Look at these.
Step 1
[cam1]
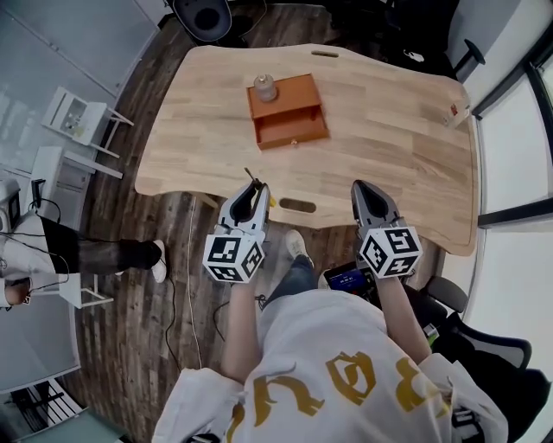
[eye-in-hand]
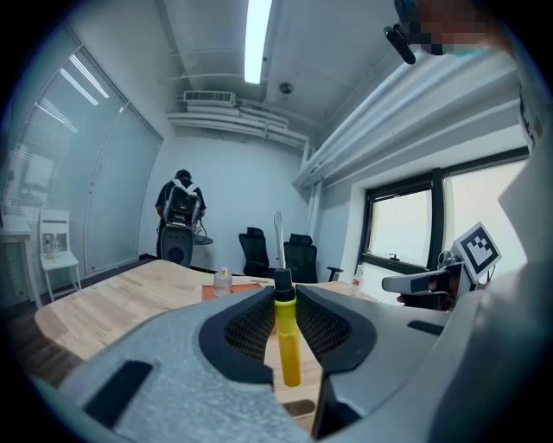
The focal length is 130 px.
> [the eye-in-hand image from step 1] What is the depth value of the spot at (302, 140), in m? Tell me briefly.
Estimated at 2.06 m.
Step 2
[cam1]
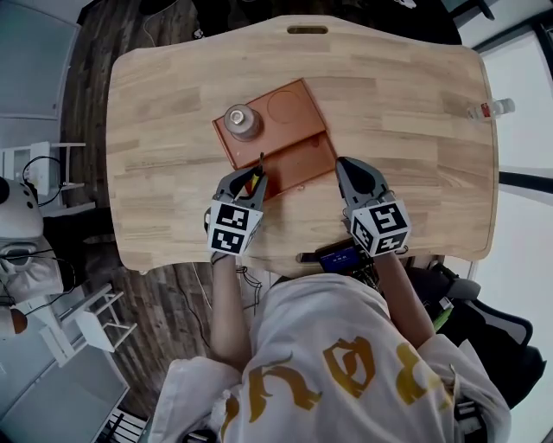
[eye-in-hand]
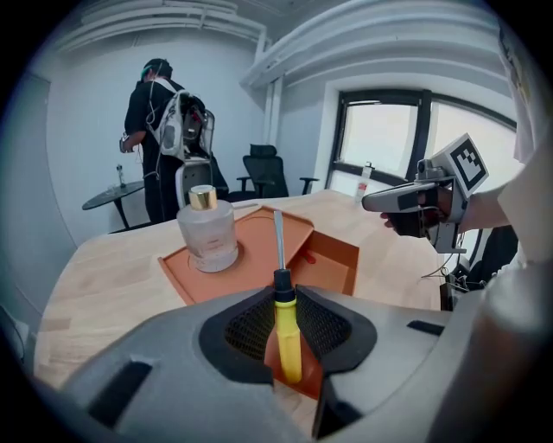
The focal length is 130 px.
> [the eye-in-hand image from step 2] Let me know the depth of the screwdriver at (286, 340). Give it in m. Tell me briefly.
Close to 0.09 m.
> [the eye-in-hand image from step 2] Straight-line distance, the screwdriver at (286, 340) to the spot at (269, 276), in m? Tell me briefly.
Roughly 0.07 m in a straight line.
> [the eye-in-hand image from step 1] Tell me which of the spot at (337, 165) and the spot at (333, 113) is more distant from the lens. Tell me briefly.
The spot at (333, 113), it's more distant.
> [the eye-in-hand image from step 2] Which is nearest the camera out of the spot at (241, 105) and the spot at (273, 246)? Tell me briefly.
The spot at (273, 246) sits closer.
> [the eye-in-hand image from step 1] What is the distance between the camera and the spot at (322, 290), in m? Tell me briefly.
Around 0.09 m.
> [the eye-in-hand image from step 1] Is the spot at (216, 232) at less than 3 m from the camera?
Yes
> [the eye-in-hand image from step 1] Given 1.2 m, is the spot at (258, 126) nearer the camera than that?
No
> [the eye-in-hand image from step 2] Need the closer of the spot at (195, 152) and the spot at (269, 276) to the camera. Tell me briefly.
The spot at (269, 276).
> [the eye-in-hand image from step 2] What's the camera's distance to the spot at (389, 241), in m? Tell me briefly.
Looks like 0.35 m.
